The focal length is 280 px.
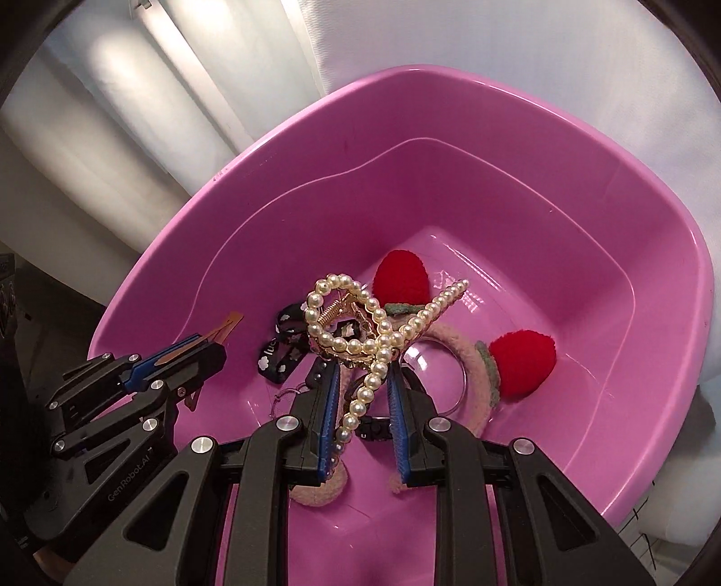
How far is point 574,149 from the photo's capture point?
101 mm

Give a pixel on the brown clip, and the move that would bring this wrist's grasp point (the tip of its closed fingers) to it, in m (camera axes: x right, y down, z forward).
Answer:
[225, 329], offset (-0.083, -0.023, 0.022)

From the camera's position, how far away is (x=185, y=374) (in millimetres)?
117

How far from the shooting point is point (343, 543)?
0.189 metres

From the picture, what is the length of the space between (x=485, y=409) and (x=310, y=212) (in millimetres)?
204

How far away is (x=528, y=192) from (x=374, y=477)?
267 mm

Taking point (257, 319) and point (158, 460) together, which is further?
point (257, 319)

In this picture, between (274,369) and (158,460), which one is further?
(274,369)

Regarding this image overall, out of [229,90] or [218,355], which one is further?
[229,90]

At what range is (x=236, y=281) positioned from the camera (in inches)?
7.74

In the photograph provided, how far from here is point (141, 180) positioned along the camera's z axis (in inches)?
11.94

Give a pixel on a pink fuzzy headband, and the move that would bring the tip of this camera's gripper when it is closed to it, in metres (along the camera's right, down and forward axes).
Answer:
(473, 361), offset (0.089, 0.008, 0.081)

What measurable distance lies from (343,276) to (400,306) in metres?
0.129

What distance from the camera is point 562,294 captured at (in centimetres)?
18.4

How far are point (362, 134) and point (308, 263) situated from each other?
11.6 centimetres

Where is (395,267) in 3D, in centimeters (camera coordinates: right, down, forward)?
(3.1, -3.7, 25.9)

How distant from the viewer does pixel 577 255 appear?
0.148 metres

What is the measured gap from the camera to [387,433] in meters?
0.189

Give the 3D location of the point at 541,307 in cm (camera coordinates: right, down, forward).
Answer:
(16.7, 0.0, 22.1)
